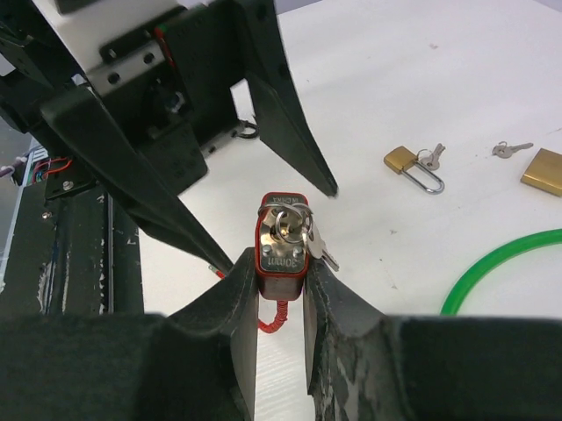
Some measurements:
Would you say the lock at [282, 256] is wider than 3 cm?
no
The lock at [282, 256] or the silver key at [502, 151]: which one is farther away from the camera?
silver key
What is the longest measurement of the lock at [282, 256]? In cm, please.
4.1
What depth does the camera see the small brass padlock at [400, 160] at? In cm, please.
39.3
